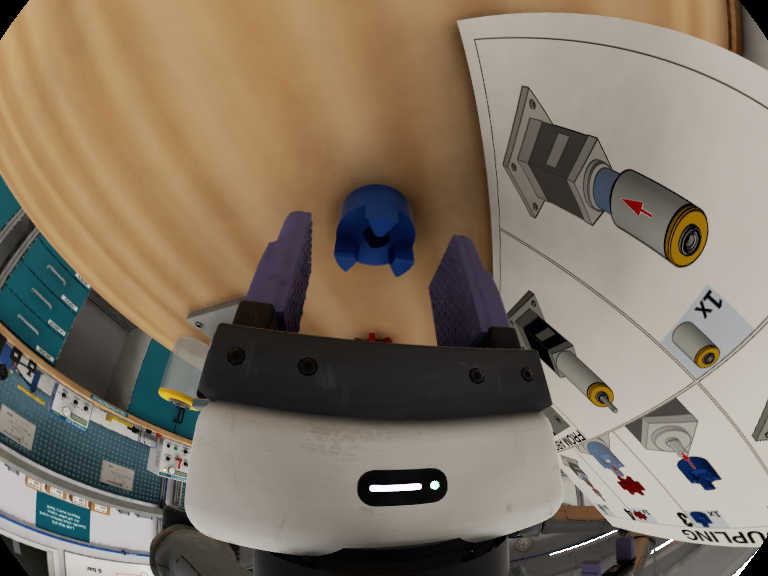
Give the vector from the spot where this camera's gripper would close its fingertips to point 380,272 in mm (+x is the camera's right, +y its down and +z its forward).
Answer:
(1, 6, 55)

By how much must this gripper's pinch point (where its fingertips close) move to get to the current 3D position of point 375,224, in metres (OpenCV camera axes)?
(-0.001, -0.011, -0.014)

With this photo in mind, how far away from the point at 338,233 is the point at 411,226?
36mm

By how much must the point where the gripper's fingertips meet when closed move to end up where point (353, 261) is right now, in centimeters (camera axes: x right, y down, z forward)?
(-1.2, 0.4, 0.3)

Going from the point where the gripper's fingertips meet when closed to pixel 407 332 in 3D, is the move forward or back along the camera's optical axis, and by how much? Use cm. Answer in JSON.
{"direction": "forward", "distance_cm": 11.6}

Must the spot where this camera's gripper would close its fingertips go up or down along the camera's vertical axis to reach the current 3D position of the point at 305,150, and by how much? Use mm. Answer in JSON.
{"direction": "up", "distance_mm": 50}

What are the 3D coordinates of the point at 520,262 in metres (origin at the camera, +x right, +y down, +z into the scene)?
(0.078, -0.015, 0.144)

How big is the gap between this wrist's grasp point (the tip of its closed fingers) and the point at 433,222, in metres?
0.045

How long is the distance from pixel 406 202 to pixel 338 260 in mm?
46

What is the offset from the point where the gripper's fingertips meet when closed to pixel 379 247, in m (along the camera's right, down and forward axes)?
(0.001, -0.005, 0.012)

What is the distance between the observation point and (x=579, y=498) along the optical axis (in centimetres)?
81.9

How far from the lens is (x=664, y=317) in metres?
0.067

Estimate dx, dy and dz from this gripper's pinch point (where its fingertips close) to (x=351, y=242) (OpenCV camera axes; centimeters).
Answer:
(-1.3, -0.6, 0.6)

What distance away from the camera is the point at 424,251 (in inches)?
6.77

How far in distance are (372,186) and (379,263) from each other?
0.042 meters

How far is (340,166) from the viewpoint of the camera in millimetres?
127

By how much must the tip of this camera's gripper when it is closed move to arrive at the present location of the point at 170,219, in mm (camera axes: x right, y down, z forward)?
(-138, -29, 10)

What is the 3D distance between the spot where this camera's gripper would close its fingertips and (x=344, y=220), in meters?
0.022

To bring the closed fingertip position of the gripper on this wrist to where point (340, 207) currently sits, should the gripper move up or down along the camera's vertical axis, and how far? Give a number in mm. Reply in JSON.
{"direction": "up", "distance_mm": 28}

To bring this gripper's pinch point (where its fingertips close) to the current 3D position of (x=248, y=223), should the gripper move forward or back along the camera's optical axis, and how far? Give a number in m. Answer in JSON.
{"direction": "forward", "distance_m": 0.019}
